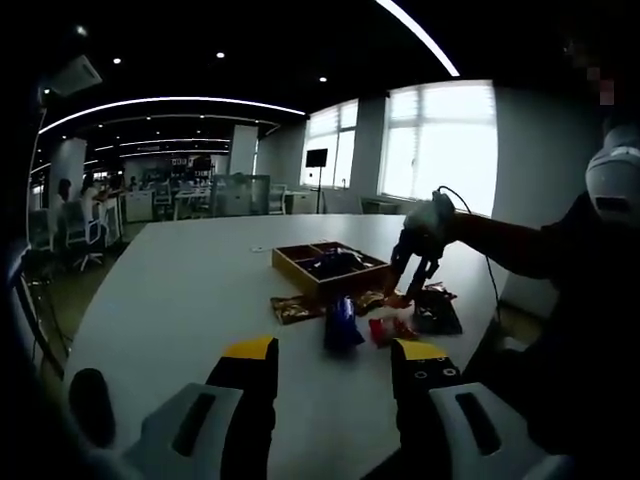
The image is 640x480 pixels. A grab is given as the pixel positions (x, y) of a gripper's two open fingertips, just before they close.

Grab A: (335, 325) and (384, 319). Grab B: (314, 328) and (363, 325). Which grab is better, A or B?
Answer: B

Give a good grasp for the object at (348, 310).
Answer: [[316, 328], [360, 327]]

